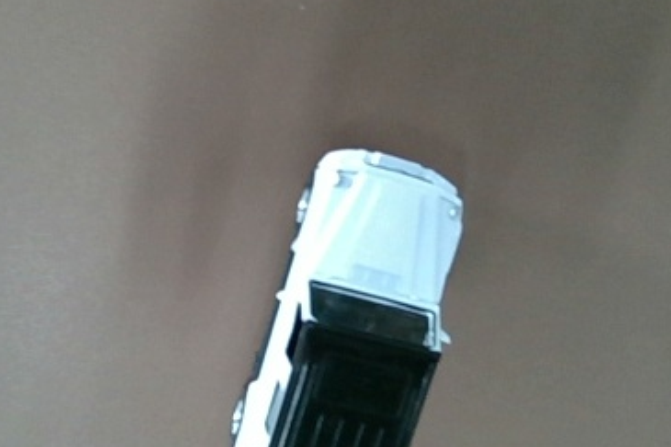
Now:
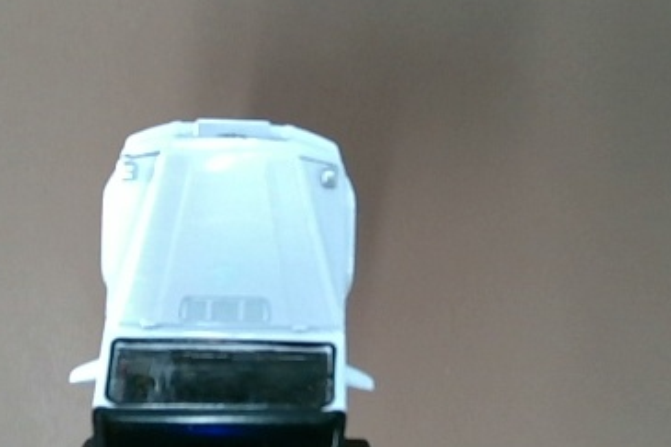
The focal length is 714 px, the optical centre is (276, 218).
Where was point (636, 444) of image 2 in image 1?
[539, 148]
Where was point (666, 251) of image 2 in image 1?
out of view
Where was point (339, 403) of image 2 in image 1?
moved
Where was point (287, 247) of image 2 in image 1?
moved
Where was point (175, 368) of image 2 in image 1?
moved
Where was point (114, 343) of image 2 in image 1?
moved
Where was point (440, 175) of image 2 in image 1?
out of view
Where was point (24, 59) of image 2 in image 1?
out of view
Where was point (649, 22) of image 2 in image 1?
out of view
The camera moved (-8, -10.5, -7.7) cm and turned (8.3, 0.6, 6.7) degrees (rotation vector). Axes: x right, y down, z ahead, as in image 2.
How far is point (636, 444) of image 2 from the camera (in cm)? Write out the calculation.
Same point in image 1: (539, 148)
Lens distortion: small
Without the rotation = (539, 148) rotated by (-8.3, -0.6, -6.7) degrees = (525, 222)
Disparity in y = 222 − 444 = -222 px
Pixels from centre = 222 − 218 = 4 px
Depth = (focal length × move down − pixels from centre × move ahead) / disparity = (714 × (-10.5) − 4 × (-7.7)) / (-222) = (-7497 − (-30.8)) / (-222) = -7466.2 / (-222) = 33.6 cm
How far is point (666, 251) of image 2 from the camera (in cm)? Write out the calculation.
Same point in image 1: out of view, so can't triangulate
Depth by eye ≈ 33.1 cm
